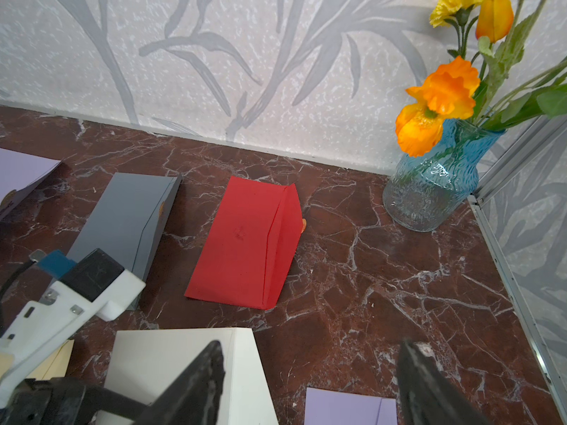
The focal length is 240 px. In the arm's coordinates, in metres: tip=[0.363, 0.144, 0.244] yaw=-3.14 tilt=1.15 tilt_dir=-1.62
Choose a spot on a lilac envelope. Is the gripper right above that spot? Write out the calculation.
Lilac envelope: at (332, 408)
Going straight down, the gripper lands at: (284, 398)
Offset right in the picture ~ 0.056 m
Offset up in the picture ~ -0.007 m
Picture right, in the arm's axes = (cos(yaw), sin(yaw)) = (cos(-3.14), sin(-3.14)) = (-1.000, -0.002)
Picture up, in the arm's axes = (-sin(yaw), cos(yaw)) = (0.002, -1.000)
Move = offset right * picture right + offset up * picture up = 0.056 * (-1.000, -0.002) + (-0.007) * (0.002, -1.000) = (-0.056, 0.007) m
New position = tip + move = (0.363, 0.144) + (-0.056, 0.007) = (0.307, 0.151) m
Distance to move = sqrt((-0.056)**2 + 0.007**2) = 0.056 m
Lined up (within 0.02 m)? 0.056 >= 0.02, so no
